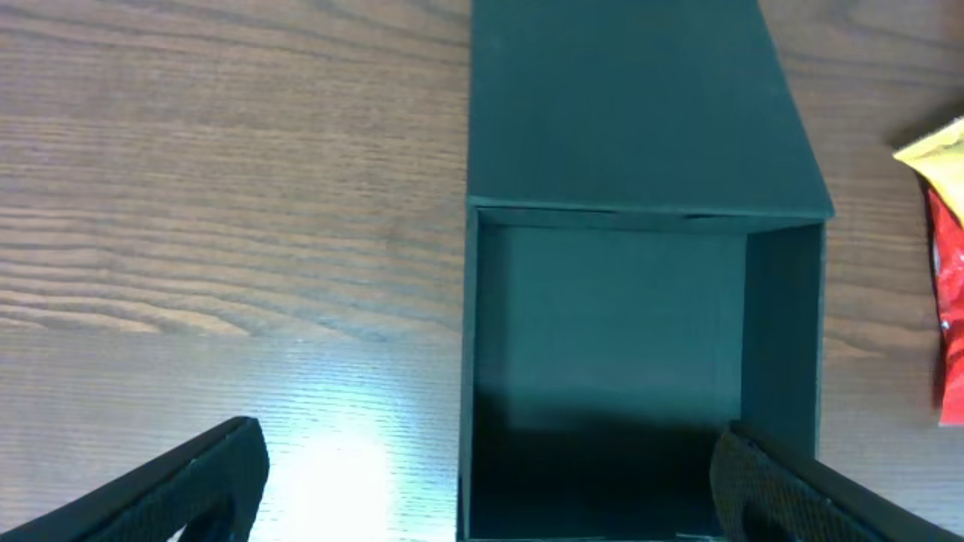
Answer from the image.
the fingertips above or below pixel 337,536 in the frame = above
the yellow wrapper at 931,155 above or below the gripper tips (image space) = above
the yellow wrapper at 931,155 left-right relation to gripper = right
